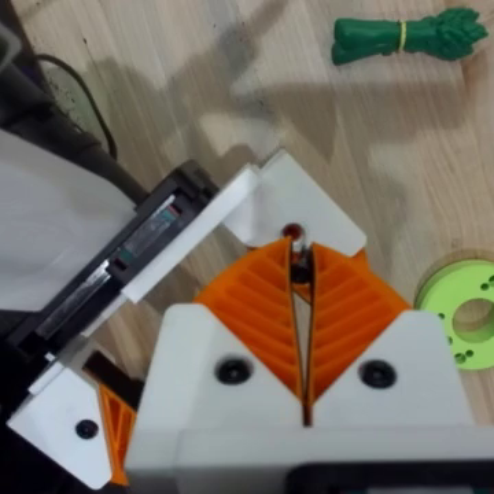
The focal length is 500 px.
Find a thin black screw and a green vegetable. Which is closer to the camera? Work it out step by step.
Thin black screw: pixel (298, 257), depth ≈ 18.6 cm
Green vegetable: pixel (409, 34), depth ≈ 32.6 cm
Comparison: 18.6 < 32.6
Closer: thin black screw
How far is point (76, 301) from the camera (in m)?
0.20
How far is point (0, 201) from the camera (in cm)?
14.2
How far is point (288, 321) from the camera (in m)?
0.16
